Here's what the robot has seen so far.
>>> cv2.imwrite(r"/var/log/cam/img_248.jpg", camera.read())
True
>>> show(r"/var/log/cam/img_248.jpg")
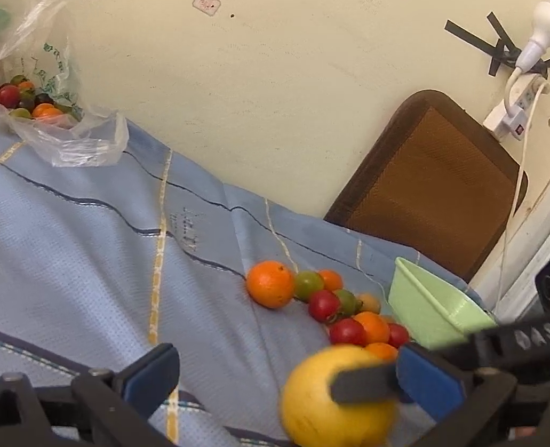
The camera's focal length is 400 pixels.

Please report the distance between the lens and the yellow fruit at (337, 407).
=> About 6.8 in.
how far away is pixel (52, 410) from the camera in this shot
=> It's roughly 3.0 in from the lens.
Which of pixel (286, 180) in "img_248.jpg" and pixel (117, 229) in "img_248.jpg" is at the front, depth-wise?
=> Looks like pixel (117, 229) in "img_248.jpg".
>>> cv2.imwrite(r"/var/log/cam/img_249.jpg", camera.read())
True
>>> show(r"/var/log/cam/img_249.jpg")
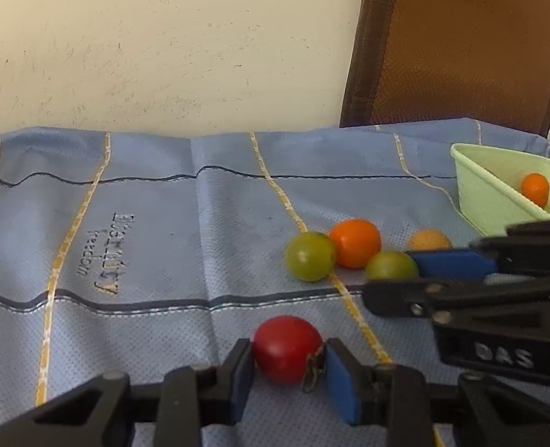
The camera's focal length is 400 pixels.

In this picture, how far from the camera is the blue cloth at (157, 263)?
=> It's 8.6 in away.
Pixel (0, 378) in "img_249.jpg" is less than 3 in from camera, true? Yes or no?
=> no
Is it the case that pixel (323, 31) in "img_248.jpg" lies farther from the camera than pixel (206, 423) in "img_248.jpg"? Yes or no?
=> yes
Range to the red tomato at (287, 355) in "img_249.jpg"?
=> Depth: 5.3 in.
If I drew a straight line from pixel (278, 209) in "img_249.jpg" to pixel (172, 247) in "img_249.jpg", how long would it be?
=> ~3.4 in
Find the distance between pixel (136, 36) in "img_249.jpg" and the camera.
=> Around 13.9 in.
